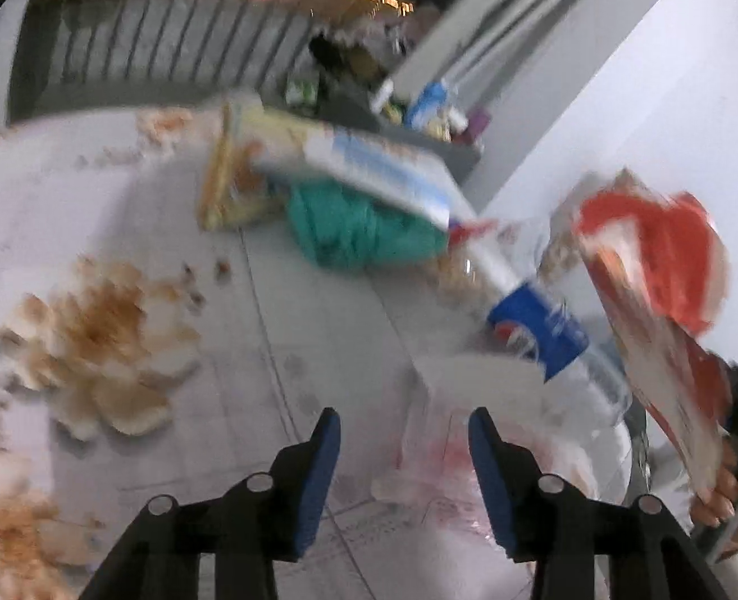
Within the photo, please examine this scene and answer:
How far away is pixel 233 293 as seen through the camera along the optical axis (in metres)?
0.222

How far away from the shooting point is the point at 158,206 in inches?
9.44

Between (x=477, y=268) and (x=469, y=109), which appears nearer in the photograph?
(x=477, y=268)

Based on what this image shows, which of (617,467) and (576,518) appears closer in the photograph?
(576,518)

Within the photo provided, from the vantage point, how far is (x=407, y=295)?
299 mm

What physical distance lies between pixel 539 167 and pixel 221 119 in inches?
53.24

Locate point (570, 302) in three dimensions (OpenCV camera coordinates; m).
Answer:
(1.061, -0.010, 1.617)

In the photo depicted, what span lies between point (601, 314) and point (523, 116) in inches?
41.10

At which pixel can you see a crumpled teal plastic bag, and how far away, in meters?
[355, 227], 0.241 meters

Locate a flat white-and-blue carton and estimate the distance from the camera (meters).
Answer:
(378,171), 0.244 meters

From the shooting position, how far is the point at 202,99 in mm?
1494

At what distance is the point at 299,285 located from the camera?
25.2 cm

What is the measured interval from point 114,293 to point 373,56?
156.9cm

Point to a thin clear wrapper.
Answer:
(434, 463)

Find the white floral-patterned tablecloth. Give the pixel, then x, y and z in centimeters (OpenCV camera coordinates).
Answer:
(136, 227), at (-17.7, -5.9, 21.7)

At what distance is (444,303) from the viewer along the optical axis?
1.041 ft

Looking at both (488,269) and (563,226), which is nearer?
(488,269)

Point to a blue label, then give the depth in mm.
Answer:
(541,334), 257 mm

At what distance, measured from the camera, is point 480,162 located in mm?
1381

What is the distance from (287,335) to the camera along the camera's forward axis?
0.717 feet

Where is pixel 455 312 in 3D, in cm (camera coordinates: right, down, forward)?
(8.0, 1.1, 31.6)

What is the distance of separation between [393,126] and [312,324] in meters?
0.907
